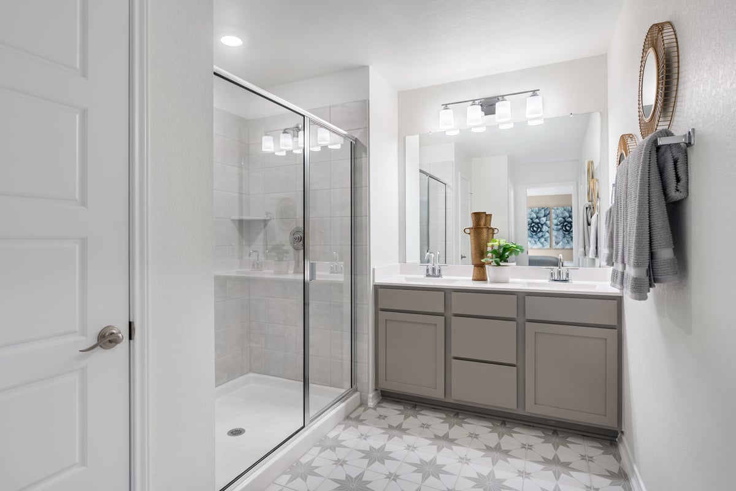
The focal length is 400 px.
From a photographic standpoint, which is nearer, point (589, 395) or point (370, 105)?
point (589, 395)

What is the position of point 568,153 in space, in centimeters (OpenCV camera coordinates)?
(146, -67, 293)

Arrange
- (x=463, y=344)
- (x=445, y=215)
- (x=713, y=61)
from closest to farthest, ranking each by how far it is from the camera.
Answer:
(x=713, y=61), (x=463, y=344), (x=445, y=215)

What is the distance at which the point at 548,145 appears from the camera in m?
2.98

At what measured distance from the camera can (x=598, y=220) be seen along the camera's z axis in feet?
8.90

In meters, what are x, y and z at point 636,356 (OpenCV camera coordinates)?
(1.30, 0.53, 1.94)

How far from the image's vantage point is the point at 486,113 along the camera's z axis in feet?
10.2

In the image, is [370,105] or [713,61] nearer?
[713,61]

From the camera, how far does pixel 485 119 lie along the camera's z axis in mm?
3104

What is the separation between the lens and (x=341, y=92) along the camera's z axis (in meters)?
3.04

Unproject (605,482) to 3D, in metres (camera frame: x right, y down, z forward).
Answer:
(1.16, 1.16, 1.97)

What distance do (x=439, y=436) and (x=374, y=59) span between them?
8.28ft

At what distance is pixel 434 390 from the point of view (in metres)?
2.76

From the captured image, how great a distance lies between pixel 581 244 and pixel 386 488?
2072 millimetres

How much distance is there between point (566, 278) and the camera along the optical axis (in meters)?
2.88

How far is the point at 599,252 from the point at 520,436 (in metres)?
1.30

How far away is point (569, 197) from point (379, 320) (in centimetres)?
164

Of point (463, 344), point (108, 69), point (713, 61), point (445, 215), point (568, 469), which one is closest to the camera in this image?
point (713, 61)

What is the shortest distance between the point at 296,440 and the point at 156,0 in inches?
82.7

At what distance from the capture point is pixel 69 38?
111 centimetres

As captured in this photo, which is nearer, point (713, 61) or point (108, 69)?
point (713, 61)

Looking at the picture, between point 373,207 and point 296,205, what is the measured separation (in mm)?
724

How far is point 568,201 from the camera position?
9.60 feet
